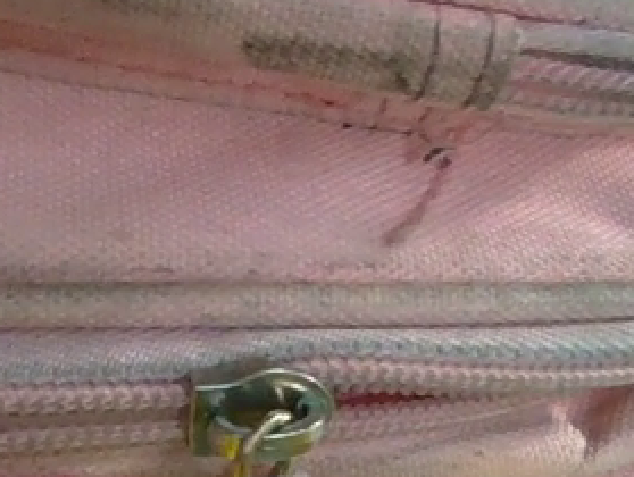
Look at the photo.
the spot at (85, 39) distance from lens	76 mm
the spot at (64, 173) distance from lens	74 mm
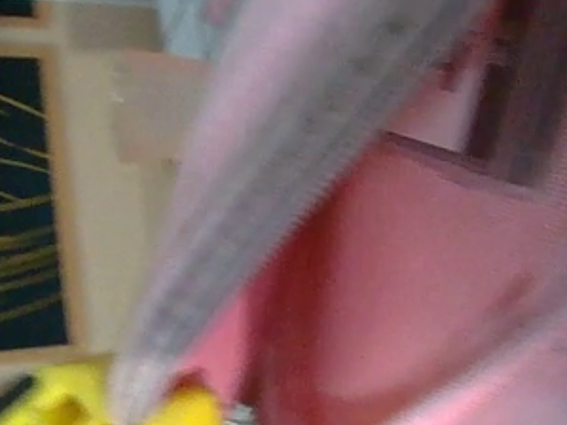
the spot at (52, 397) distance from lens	184 mm
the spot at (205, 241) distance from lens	116 mm
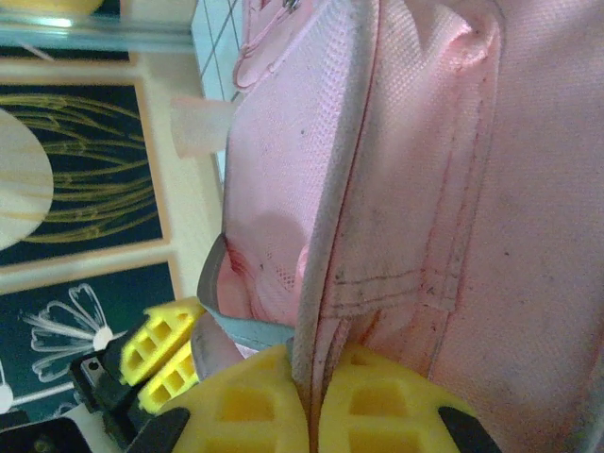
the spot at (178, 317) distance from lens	203 mm
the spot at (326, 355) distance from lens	73 mm
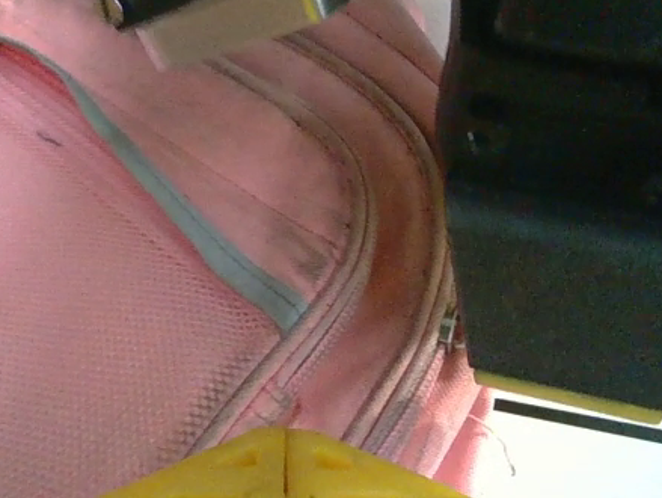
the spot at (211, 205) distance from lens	166 mm
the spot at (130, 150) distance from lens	179 mm
